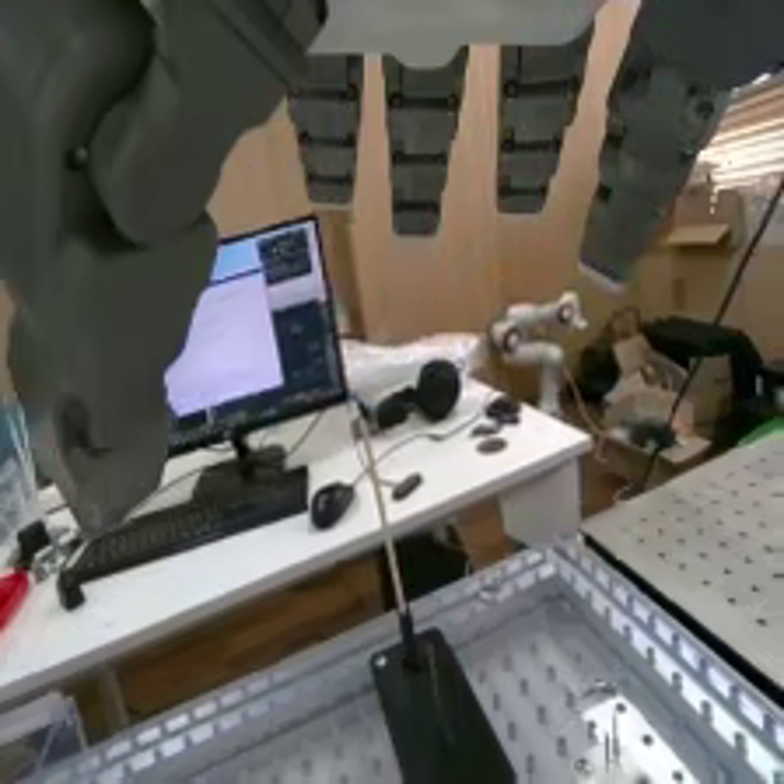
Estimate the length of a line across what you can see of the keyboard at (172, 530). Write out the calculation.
Physical size: about 43.5 cm
Endpoints: (74, 562), (307, 487)
Apparent size = sqrt((307 - 74)^2 + (562 - 487)^2) = 245 px
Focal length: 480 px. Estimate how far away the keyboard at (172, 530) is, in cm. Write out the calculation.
Distance from the camera = focal length * physical size / apparent size = 480 * 43.5 / 245 = 85.2 cm
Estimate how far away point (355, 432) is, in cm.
114.5
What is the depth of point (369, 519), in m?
0.797
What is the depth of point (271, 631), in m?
1.881
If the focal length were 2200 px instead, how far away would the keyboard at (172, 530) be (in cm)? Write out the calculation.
Distance from the camera = focal length * physical size / apparent size = 2200 * 43.5 / 245 = 390.6 cm
